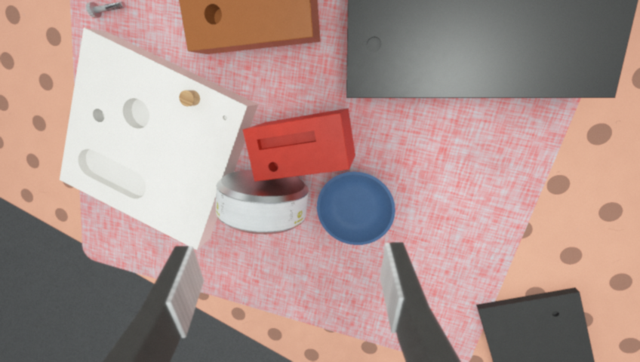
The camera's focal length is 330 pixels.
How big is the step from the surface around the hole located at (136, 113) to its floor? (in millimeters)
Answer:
About 13 mm.
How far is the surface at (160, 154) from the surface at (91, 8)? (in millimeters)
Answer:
About 157 mm.
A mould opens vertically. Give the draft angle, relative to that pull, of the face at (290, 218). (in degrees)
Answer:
About 34°.
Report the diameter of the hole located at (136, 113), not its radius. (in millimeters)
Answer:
About 30 mm.
